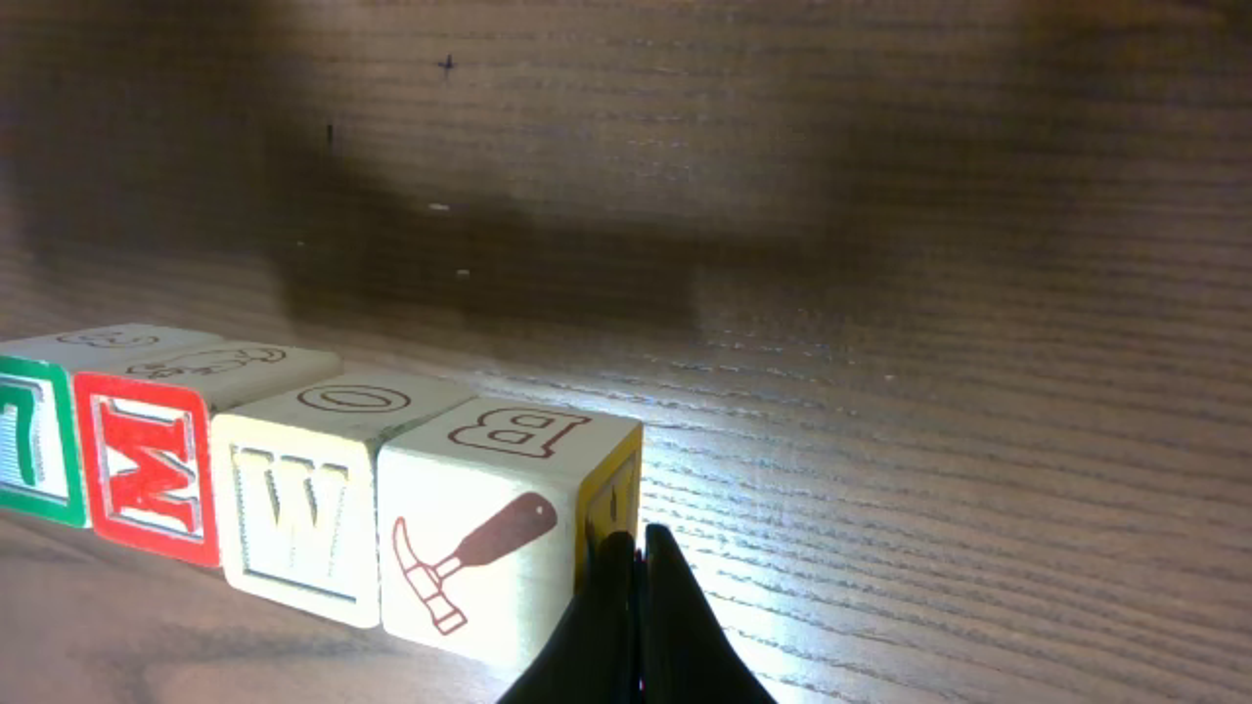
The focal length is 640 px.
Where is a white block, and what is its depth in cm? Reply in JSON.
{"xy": [298, 440], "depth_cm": 9.3}
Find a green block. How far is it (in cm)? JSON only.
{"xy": [42, 468], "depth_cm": 11.7}
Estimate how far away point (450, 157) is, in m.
0.16
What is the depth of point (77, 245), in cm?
19.2
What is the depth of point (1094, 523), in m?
0.14
